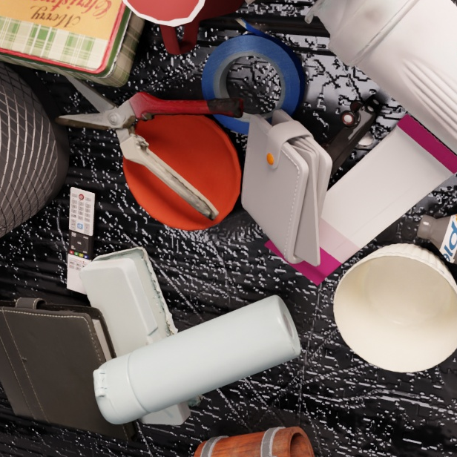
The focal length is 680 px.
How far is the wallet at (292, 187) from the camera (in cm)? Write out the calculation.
Opposite edges: (298, 121), (282, 257)
Real span across the line of sight ≈ 11.8 cm
Apparent span = sqrt((298 - 282)^2 + (257 - 121)^2) = 137 px
Depth = focal length * real span / apparent span = 680 * 11.8 / 137 = 58.6 cm
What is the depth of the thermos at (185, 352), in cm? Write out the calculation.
Opposite edges: (96, 401), (294, 324)
Real span across the line of sight ≈ 21.2 cm
Apparent span = sqrt((294 - 96)^2 + (401 - 324)^2) = 212 px
Depth = focal length * real span / apparent span = 680 * 21.2 / 212 = 68.0 cm
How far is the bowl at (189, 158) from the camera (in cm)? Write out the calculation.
Opposite edges: (123, 173), (241, 173)
Real span across the line of sight ≈ 11.3 cm
Apparent span = 241 - 123 = 118 px
Depth = focal length * real span / apparent span = 680 * 11.3 / 118 = 65.1 cm
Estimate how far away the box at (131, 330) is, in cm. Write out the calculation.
Opposite edges: (108, 253), (175, 425)
Real span across the line of sight ≈ 20.0 cm
Apparent span = sqrt((175 - 108)^2 + (425 - 253)^2) = 185 px
Depth = focal length * real span / apparent span = 680 * 20.0 / 185 = 73.5 cm
